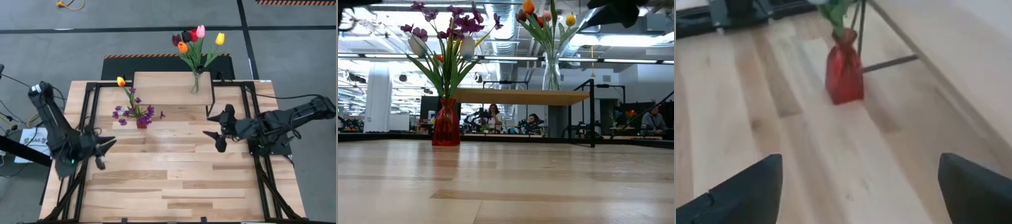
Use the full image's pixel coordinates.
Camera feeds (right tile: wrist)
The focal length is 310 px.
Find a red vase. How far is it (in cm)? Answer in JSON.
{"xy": [845, 72], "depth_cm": 46.0}
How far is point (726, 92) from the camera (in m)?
0.52
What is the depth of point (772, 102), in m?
0.50
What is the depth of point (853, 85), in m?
0.47
